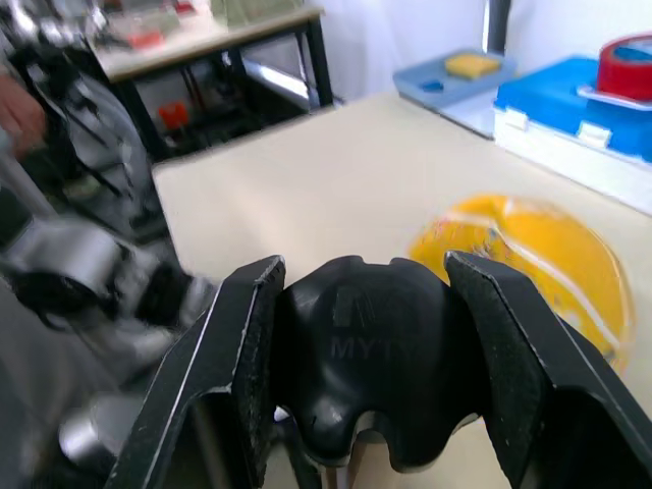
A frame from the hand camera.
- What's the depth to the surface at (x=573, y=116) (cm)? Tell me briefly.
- Roughly 51.5 cm.
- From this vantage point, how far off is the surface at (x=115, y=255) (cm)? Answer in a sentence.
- I'd estimate 35.1 cm.
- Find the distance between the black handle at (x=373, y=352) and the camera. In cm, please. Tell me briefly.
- 7.3 cm from the camera.
